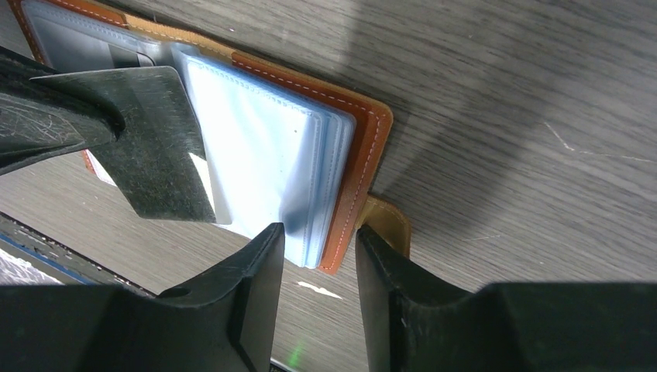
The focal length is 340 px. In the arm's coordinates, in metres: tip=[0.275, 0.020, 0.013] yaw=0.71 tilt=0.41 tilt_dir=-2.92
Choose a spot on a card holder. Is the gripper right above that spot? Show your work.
Card holder: pixel (359, 208)
Where the gripper would land: (317, 230)
Offset right in the picture: about 0.018 m
Offset up in the picture: about 0.020 m
Picture right, in the arm's axes = (cos(yaw), sin(yaw)) = (cos(0.71), sin(0.71)) = (0.758, 0.652)
Picture up, in the arm's axes = (-sin(yaw), cos(yaw)) = (-0.652, 0.758)
Move = offset right * picture right + offset up * picture up = 0.018 * (0.758, 0.652) + 0.020 * (-0.652, 0.758) = (0.001, 0.027) m
New position = tip + move = (0.275, 0.020) + (0.001, 0.027) = (0.276, 0.047) m
Distance to move = sqrt(0.001^2 + 0.027^2) = 0.027 m
Lined up (within 0.02 m)? 0.027 >= 0.02, so no
